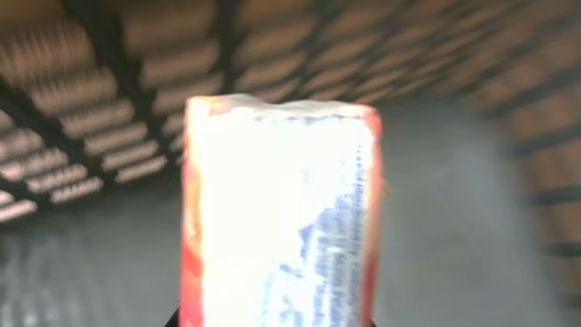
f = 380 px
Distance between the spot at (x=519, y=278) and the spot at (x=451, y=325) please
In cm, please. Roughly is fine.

Roughly 6 cm.

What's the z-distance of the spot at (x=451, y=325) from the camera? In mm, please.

Close to 245 mm.

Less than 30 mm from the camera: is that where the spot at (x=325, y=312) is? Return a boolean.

False

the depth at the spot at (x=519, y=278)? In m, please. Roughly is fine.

About 0.26 m.

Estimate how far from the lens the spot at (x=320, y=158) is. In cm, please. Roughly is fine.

Maybe 6 cm.

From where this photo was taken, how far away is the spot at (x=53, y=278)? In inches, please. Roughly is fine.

8 in or so.

